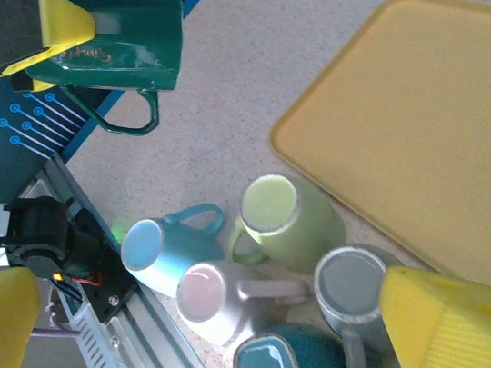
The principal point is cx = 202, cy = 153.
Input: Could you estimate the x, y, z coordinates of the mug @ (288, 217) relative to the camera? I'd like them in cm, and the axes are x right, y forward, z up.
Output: 7.2, 29.5, -5.3
